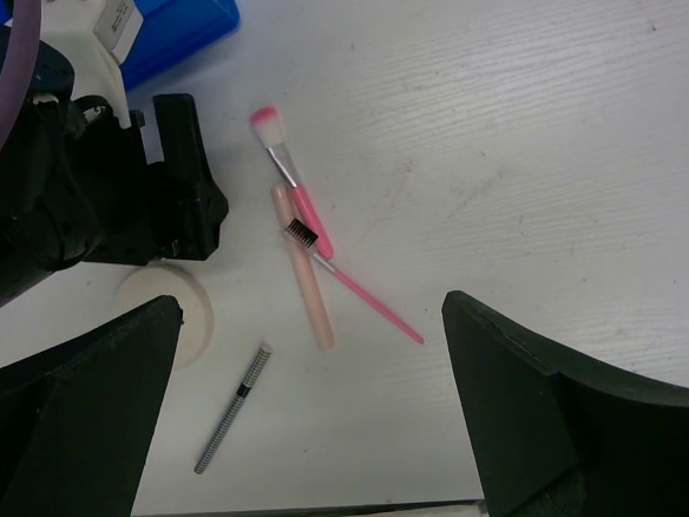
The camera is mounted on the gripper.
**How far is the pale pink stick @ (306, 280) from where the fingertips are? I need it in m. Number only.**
0.205

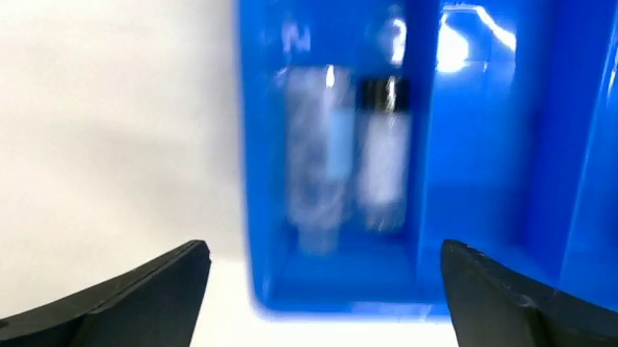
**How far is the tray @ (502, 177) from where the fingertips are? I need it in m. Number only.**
0.172

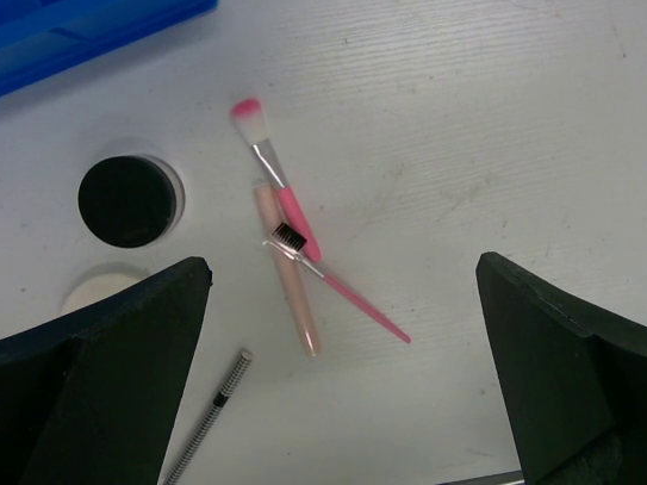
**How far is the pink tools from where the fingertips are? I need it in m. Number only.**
0.187

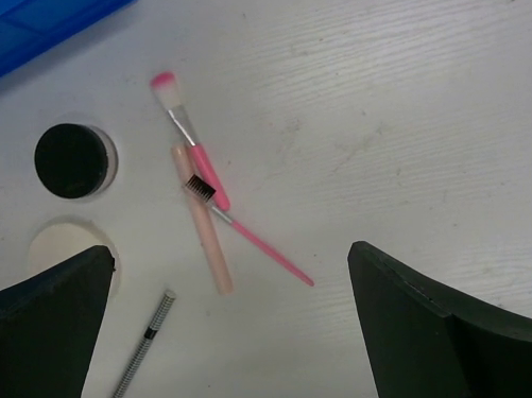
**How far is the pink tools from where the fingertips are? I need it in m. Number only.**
0.205

